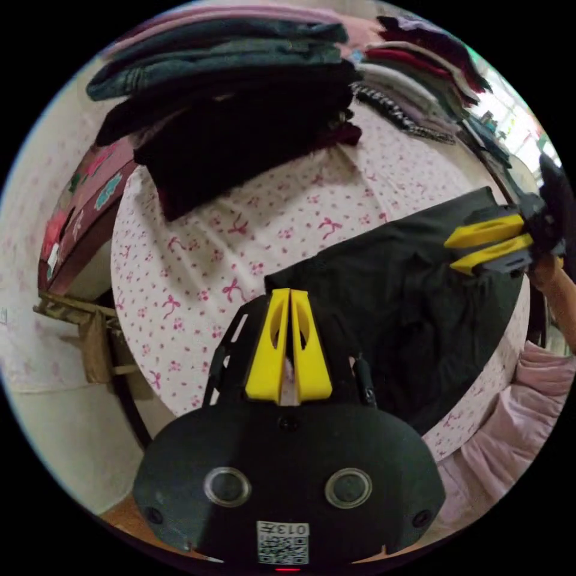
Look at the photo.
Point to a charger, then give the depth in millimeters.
not in the image
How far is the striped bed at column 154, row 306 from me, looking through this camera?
no striped bed in view
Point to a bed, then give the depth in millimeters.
column 240, row 240, 224 millimeters
